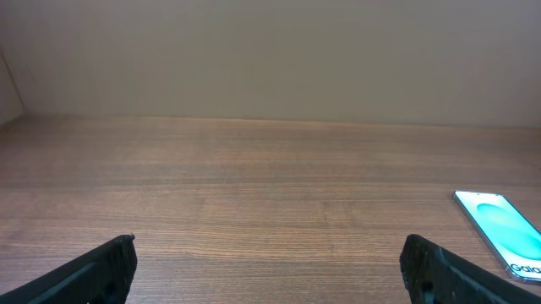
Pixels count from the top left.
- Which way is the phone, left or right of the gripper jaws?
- right
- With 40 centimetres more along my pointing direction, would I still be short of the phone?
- no
